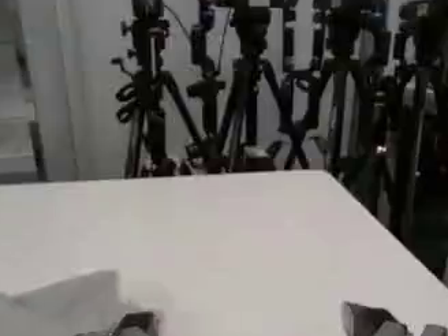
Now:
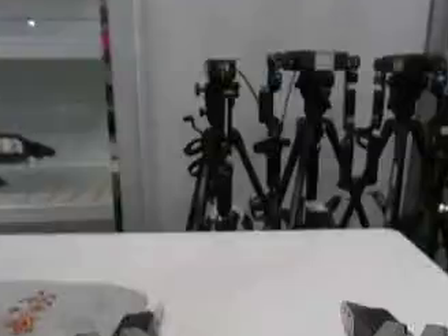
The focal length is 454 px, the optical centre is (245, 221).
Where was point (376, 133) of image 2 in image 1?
[316, 74]
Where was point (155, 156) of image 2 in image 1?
[85, 103]
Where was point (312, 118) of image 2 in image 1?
[248, 59]
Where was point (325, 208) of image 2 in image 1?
[266, 154]
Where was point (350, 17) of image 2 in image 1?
out of view
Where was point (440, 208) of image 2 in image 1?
[378, 150]
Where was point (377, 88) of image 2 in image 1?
[317, 26]
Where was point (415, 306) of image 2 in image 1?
[339, 251]
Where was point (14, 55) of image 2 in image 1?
out of view
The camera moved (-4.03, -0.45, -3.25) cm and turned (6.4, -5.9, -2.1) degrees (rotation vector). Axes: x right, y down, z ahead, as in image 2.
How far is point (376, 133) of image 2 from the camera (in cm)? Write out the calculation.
Same point in image 1: (316, 74)
Lens distortion: small
Without the rotation = (316, 74) rotated by (-6.4, 5.9, 2.1) degrees = (367, 129)
Disparity in x = 367 - 376 = -9 px, too small to triangulate
Estimated depth ≈ 140.8 cm
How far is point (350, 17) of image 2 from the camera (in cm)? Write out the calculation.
Same point in image 1: out of view, so can't triangulate
Estimated depth ≈ 161.1 cm
